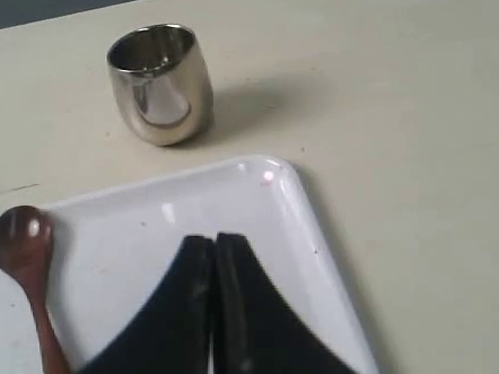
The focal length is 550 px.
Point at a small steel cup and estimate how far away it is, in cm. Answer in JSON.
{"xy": [159, 84], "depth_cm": 38.1}
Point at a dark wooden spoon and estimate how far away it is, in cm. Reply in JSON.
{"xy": [28, 274], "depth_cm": 34.0}
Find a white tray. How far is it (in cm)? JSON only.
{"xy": [232, 194], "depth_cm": 37.0}
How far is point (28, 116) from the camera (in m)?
0.494
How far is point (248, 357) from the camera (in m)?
0.073
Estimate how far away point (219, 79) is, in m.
0.485
